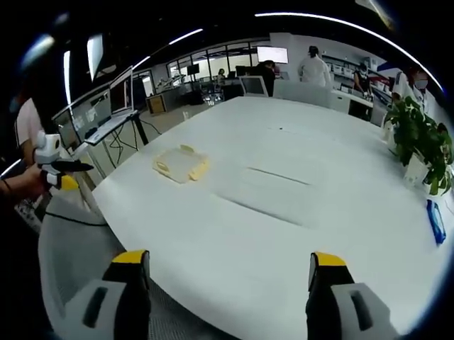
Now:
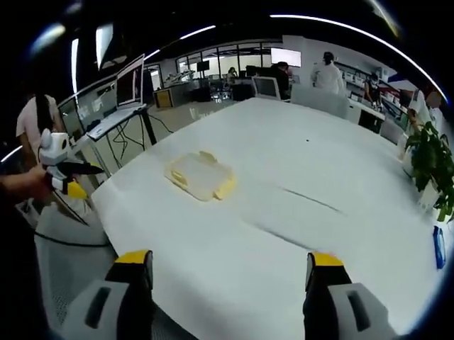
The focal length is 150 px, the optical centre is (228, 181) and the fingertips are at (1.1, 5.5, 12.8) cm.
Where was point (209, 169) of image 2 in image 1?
[187, 158]
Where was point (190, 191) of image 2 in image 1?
[171, 176]
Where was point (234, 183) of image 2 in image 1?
[207, 166]
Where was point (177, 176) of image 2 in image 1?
[161, 165]
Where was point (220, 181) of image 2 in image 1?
[195, 165]
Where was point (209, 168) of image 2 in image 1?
[188, 157]
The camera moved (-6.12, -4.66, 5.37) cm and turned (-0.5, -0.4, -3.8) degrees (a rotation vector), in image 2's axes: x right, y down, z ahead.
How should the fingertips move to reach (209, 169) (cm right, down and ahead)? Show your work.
In image 1: (187, 158)
Lens distortion: small
Corrected for the turn = (187, 158) rotated by (0.5, 0.4, 3.8) degrees = (190, 154)
Parallax in x = 190 − 209 = -19 px
Pixels from centre = 190 − 228 = -38 px
Depth = (focal length × move right − pixels from centre × move ahead) / parallax = (150 × (-6.12) − (-38) × 5.37) / (-19) = (-918 − (-204.06)) / (-19) = -713.94 / (-19) = 37.6 cm
Right of the camera = (x − centre x) × depth / focal length = (209 − 228) × 37.6 / 150 = -4.8 cm
Down from the camera = (y − centre y) × depth / focal length = (169 − 181) × 37.6 / 150 = -3.0 cm
Offset = (right, down, depth) − fingertips = (-4.8, -3.0, 37.6) − (1.1, 5.5, 12.8) = (-5.9, -8.5, 24.8) cm
If I closed now, would that point be between the fingertips? no
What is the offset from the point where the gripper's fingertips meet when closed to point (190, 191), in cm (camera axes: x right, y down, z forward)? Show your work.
In image 1: (171, 176)
Lens distortion: small
Corrected for the turn = (171, 176) rotated by (0.5, 0.4, 3.8) degrees = (173, 171)
Parallax in y = 171 − 191 = -20 px
Pixels from centre = 171 − 181 = -10 px
Depth = (focal length × move down − pixels from centre × move ahead) / parallax = (150 × (-4.66) − (-10) × 5.37) / (-20) = (-699 − (-53.7)) / (-20) = -645.3 / (-20) = 32.3 cm
Right of the camera ≈ -8.3 cm
Down from the camera ≈ 2.2 cm
Offset = (right, down, depth) − fingertips = (-8.3, 2.2, 32.3) − (1.1, 5.5, 12.8) = (-9.4, -3.3, 19.5) cm
If I closed now, would that point be between the fingertips? no
